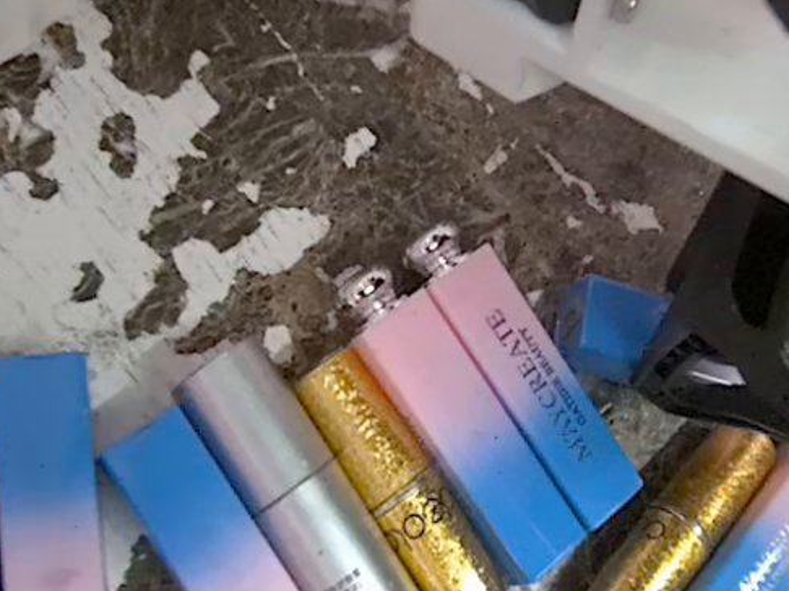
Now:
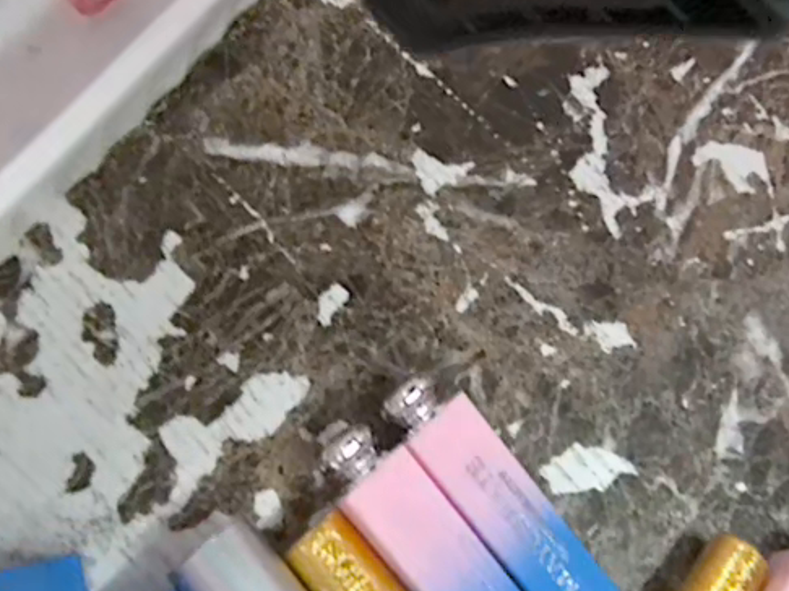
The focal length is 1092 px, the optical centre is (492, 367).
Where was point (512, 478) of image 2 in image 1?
[532, 336]
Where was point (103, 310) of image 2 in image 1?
[122, 121]
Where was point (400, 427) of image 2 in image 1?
[420, 274]
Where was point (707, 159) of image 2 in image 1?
hidden
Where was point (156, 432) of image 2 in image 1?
[169, 252]
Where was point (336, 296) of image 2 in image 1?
[363, 139]
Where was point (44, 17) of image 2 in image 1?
out of view
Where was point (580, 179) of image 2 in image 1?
hidden
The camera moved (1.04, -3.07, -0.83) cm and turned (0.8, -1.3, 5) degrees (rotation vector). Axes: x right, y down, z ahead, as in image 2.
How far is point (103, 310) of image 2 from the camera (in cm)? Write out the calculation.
Match in image 1: (122, 121)
Lens distortion: small, but non-square pixels can throw off triangulation
Estimated depth ≈ 27.4 cm
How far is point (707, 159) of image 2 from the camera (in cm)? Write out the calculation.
Match in image 1: hidden, so can't triangulate
Estimated depth ≈ 34.0 cm
